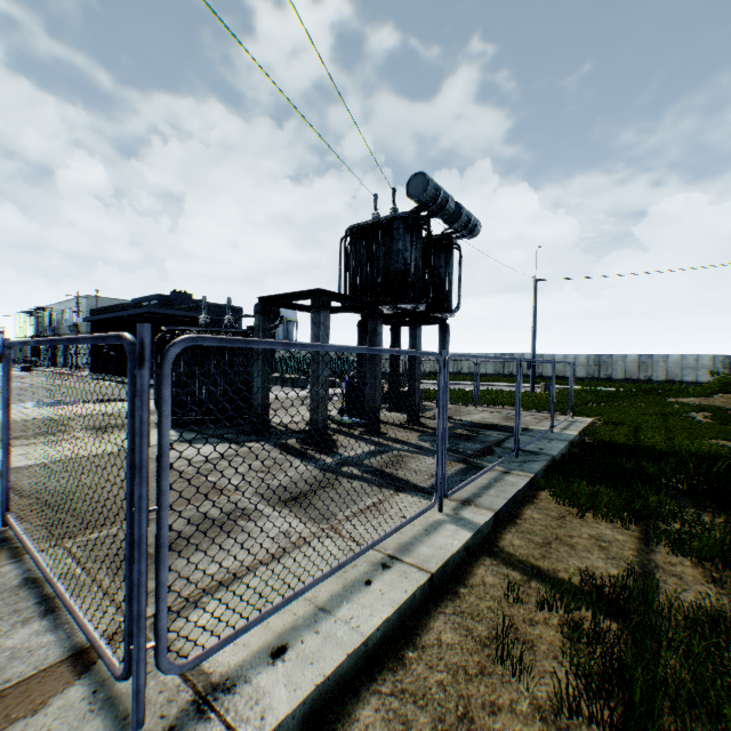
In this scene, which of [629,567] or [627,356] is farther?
[627,356]

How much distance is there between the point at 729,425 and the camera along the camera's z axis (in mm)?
11531

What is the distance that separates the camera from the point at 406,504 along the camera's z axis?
206 inches

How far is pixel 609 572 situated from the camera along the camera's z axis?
12.9 ft

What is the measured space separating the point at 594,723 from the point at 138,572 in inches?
114

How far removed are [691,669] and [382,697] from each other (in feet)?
6.70

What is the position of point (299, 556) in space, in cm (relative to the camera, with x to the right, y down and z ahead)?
(-68, 198, 379)

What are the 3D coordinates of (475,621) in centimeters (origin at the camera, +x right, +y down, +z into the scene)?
(95, 220, 314)

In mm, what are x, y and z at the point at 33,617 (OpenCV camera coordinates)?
(-2574, 1954, 2836)

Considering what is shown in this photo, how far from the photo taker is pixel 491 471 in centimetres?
695

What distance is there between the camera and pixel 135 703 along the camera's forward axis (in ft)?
6.56

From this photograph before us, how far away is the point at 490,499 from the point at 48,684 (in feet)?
16.5

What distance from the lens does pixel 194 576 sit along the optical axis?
3.41 meters

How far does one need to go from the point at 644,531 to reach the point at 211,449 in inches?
310

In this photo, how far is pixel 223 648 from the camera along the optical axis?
8.45 feet

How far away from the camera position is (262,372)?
9.59 m

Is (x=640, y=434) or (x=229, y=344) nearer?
(x=229, y=344)

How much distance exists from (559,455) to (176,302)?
40478 mm

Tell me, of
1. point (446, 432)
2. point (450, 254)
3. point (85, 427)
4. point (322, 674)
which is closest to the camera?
point (322, 674)

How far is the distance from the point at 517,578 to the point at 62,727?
371 cm

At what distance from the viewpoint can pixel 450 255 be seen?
44.0 ft

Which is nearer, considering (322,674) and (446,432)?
(322,674)

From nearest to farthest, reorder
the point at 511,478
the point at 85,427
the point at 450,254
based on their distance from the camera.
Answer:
the point at 511,478 < the point at 85,427 < the point at 450,254
